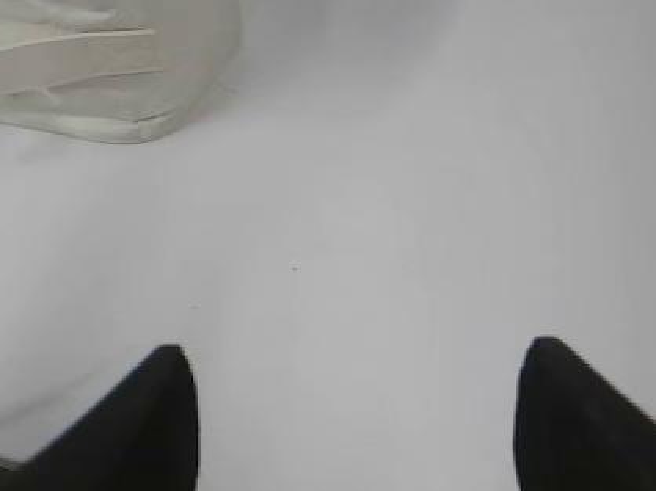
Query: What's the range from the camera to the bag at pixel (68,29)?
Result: It's about 0.39 meters away.
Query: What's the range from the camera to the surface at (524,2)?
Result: It's about 0.51 meters away.
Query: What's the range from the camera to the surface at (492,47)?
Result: It's about 0.48 meters away.
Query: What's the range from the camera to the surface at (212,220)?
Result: It's about 0.42 meters away.
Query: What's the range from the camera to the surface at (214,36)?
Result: It's about 0.45 meters away.
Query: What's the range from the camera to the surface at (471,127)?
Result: It's about 0.45 meters away.
